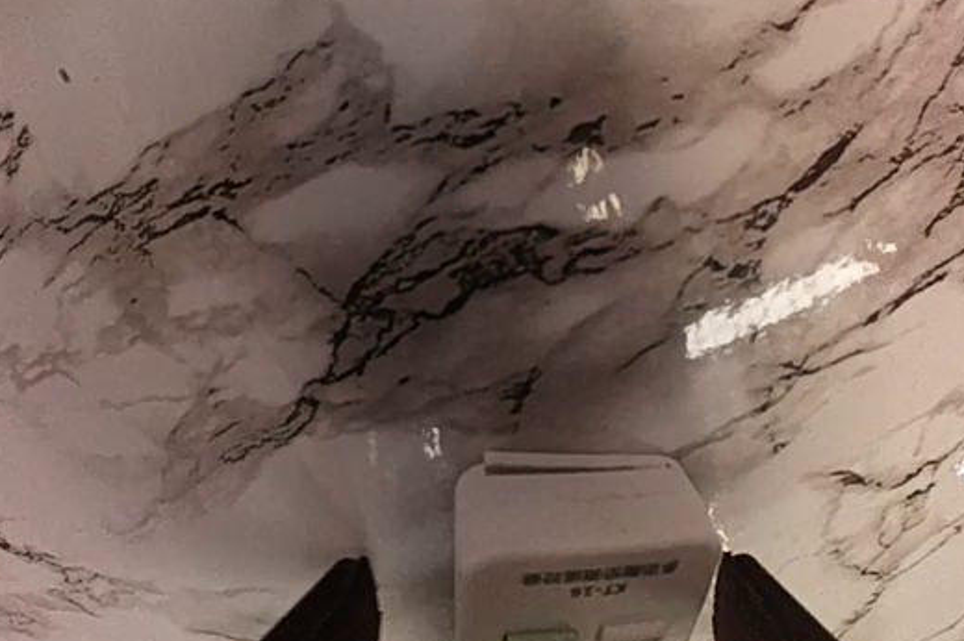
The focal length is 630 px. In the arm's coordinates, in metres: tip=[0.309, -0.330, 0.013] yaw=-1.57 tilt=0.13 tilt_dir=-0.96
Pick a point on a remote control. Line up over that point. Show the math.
Remote control: pixel (586, 551)
Where the gripper would land: (544, 592)
Gap right in the picture ≈ 0.005 m
Gap up in the picture ≈ 0.024 m
Picture right, in the arm's axes = (cos(yaw), sin(yaw)) = (cos(-1.57), sin(-1.57)) = (0.001, -1.000)
Picture up, in the arm's axes = (-sin(yaw), cos(yaw)) = (1.000, 0.001)
Move = gap right × picture right + gap up × picture up = 0.005 × (0.001, -1.000) + 0.024 × (1.000, 0.001) = (0.024, -0.005) m
New position = tip + move = (0.309, -0.330) + (0.024, -0.005) = (0.333, -0.335) m
Length of the move = √(0.024² + (-0.005)²) = 0.025 m
Already lined up (within 0.02 m)? 0.025 ≥ 0.02, so no
